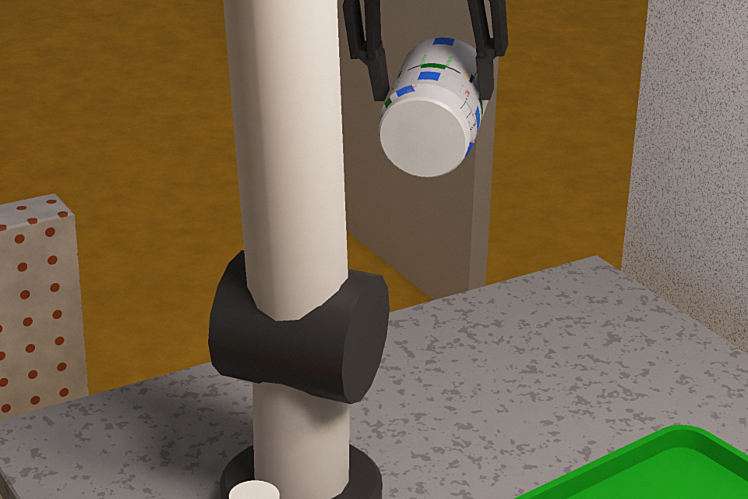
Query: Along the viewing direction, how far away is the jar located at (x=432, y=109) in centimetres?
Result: 128 centimeters
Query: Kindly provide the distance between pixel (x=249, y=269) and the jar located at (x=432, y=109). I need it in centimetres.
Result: 27 centimeters
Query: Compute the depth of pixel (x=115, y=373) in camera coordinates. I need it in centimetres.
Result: 317 centimeters
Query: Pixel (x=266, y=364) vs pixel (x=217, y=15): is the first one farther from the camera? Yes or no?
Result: no
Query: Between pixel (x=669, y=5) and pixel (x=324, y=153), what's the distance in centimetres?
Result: 59 centimeters
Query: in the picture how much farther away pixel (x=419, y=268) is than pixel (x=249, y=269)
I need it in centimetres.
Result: 240 centimeters
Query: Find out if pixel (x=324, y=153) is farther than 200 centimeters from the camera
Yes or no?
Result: no
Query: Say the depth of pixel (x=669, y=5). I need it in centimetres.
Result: 149 centimeters
